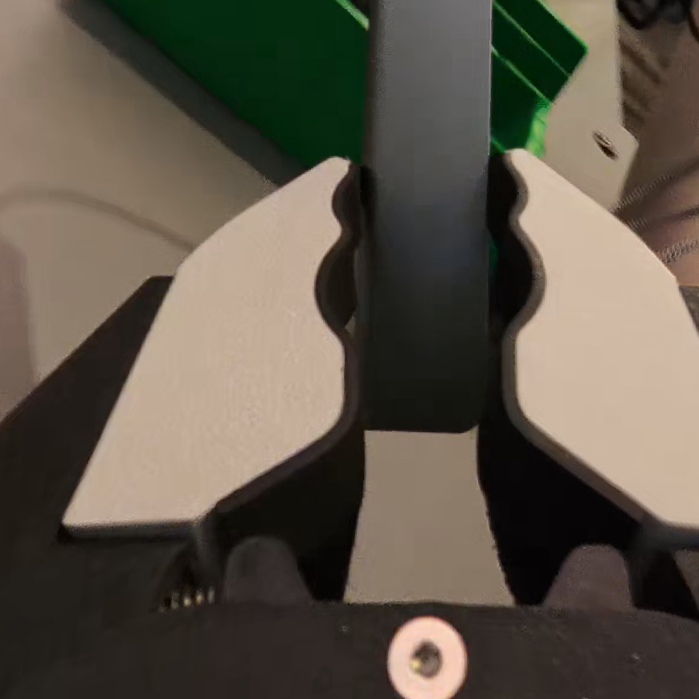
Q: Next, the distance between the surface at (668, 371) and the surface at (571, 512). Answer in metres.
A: Around 0.022 m.
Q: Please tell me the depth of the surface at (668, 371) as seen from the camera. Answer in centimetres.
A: Around 7.7 cm.
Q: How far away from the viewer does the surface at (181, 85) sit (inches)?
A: Around 13.3 in.
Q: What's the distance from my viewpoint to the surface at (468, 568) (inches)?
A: Around 12.8 in.
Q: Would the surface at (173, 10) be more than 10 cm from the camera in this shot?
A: Yes.
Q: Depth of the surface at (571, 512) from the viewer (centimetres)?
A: Around 7.0 cm.
